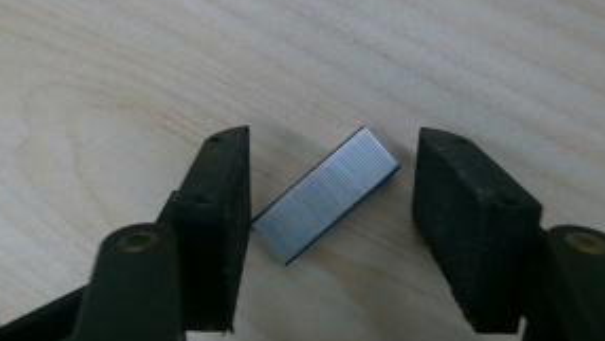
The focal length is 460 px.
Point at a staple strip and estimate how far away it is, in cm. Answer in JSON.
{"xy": [324, 193], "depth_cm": 10.2}
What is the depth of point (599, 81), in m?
0.112
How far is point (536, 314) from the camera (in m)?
0.066
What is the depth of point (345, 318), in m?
0.109
